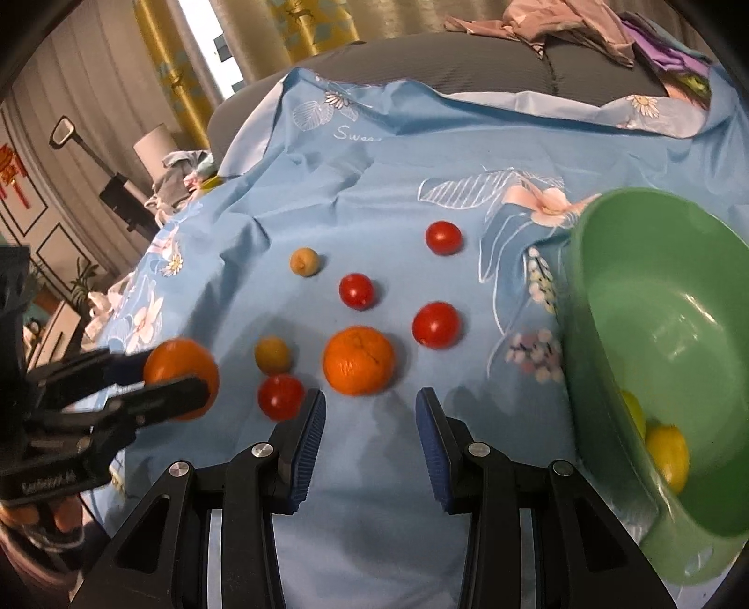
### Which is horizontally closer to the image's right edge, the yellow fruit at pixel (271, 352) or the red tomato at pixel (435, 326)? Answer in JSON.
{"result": "the red tomato"}

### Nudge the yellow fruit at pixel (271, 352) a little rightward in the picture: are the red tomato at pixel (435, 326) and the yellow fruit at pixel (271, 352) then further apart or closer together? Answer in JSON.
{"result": "closer together"}

